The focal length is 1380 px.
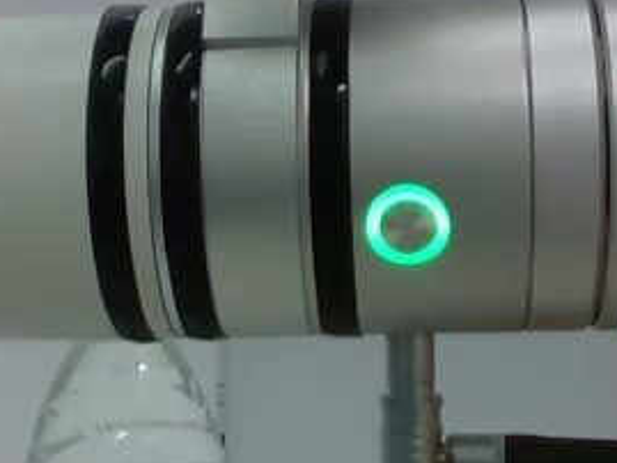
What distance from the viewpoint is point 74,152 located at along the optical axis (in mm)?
220

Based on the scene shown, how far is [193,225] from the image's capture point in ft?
0.722

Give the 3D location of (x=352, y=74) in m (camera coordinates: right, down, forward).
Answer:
(0.007, -0.025, 0.220)

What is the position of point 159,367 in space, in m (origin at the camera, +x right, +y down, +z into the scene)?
(-0.041, 0.037, 0.375)

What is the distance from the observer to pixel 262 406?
33.03 inches

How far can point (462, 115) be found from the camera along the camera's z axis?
8.54 inches

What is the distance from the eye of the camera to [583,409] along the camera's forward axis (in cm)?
63.3

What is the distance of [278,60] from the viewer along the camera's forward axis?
22.2 centimetres

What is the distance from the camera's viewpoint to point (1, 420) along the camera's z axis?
802 millimetres

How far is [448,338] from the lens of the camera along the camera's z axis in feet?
2.309

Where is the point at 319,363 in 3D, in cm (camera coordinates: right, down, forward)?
(0.7, 7.5, 78.9)

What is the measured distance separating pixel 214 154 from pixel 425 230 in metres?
0.035

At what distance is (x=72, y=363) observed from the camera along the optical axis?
380 mm
